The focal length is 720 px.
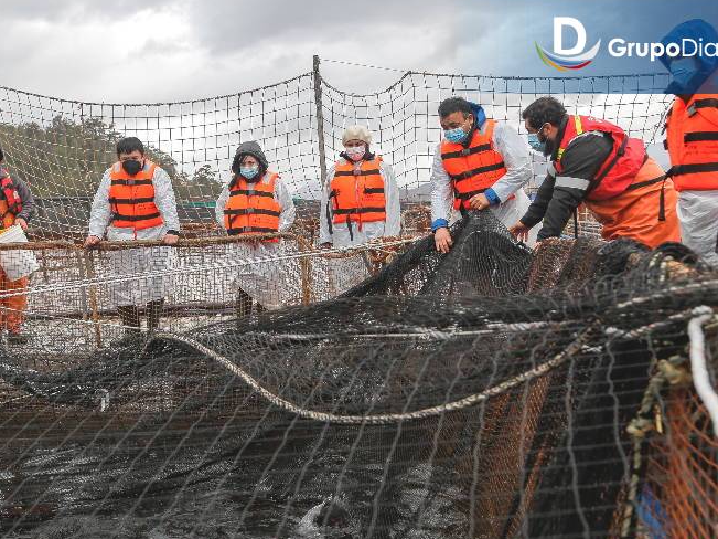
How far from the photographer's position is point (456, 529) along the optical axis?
2.93 meters

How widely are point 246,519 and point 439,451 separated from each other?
3.81 ft

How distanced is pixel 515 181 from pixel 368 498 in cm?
311

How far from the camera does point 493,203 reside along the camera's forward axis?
5.43 m

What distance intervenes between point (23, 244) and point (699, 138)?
4.63 meters

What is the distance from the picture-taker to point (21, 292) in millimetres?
4386

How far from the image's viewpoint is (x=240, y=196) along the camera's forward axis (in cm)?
658

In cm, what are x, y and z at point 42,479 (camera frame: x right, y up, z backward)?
(-130, -87, -290)

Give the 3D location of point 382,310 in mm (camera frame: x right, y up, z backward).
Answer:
(89, -162, -2846)

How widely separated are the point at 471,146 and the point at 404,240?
0.96 meters

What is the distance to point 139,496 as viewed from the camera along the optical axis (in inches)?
108

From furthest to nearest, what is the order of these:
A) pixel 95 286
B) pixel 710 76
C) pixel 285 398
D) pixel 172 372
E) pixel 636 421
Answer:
pixel 95 286
pixel 710 76
pixel 172 372
pixel 285 398
pixel 636 421

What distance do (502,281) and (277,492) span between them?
182cm

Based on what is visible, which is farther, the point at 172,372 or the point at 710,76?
the point at 710,76

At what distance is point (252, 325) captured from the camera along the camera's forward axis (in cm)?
292

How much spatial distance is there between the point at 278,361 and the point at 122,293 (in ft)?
12.0

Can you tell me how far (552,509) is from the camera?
1.82 meters

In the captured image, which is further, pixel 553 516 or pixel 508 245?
pixel 508 245

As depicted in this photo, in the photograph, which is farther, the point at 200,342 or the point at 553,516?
the point at 200,342

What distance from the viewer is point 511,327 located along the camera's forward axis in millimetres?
2082

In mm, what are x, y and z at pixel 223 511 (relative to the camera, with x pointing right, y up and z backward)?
(-627, -1118, -3301)

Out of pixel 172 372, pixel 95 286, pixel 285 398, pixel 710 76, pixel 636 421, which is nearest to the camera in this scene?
pixel 636 421

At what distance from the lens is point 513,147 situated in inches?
222
